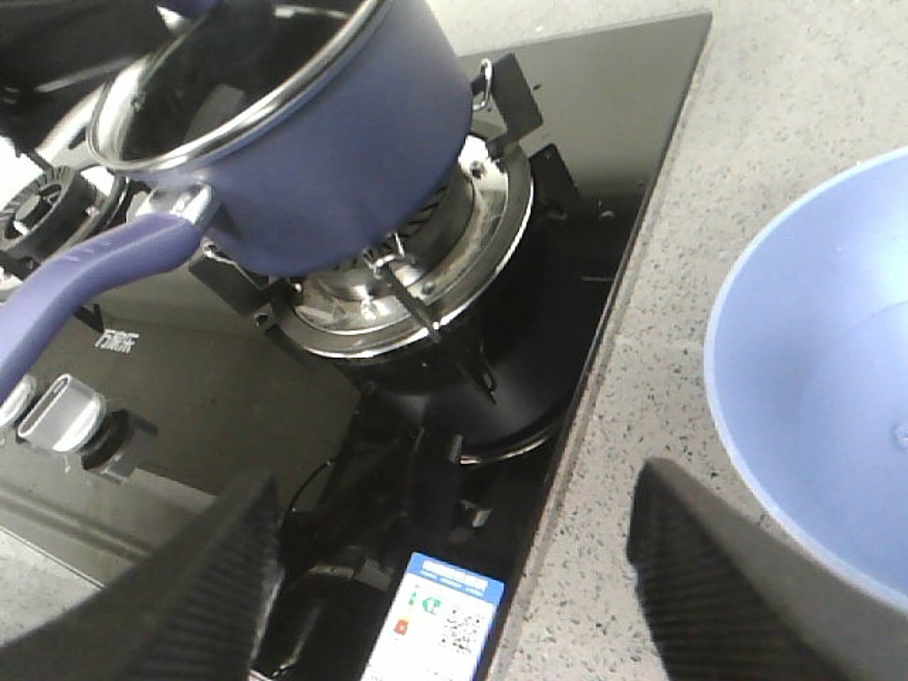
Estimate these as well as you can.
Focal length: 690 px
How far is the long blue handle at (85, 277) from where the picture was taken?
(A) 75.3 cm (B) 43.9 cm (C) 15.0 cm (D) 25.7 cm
D
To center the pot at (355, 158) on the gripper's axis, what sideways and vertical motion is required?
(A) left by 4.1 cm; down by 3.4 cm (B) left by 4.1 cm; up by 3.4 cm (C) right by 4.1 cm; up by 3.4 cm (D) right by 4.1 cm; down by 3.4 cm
B
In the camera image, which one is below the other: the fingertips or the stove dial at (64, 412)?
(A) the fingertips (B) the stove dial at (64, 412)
A
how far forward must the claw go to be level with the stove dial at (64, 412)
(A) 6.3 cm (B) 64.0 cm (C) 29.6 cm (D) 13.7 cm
C
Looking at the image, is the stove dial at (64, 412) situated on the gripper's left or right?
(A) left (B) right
A
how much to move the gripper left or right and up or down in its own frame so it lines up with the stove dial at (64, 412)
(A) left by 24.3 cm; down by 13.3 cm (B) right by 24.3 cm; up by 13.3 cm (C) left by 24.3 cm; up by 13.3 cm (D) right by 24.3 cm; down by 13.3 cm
A
